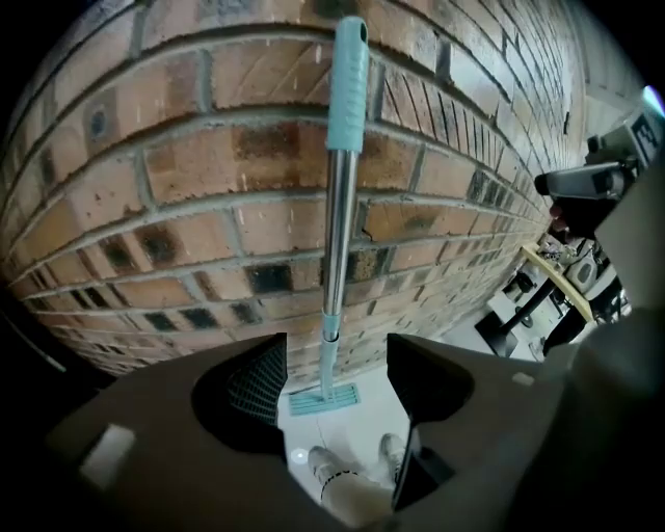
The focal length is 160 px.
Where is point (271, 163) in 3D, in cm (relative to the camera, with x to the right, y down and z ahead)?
(-4.6, -7.3, 10.0)

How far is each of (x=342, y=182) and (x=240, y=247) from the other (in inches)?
4.23

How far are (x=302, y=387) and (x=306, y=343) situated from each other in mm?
508

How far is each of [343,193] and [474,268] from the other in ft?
1.666

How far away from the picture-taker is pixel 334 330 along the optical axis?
0.198 m

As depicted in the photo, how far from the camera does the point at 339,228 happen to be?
0.129 m

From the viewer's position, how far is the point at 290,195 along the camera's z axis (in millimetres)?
120

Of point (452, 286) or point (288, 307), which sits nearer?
point (288, 307)

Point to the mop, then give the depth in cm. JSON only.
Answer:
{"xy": [338, 240], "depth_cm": 13.3}

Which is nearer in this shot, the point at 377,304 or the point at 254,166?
the point at 254,166

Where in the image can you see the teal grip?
[348,84]

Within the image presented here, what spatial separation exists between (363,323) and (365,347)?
0.653ft

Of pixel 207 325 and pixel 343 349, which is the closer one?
pixel 207 325

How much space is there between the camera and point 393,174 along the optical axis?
0.438 feet

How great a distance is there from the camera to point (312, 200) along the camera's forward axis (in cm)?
12.8

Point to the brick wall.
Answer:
(188, 167)

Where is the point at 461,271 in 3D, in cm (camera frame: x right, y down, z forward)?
(34.4, 2.6, 35.4)

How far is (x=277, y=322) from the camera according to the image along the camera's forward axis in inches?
8.93

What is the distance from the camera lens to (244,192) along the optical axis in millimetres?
106

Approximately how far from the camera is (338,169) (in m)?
0.095
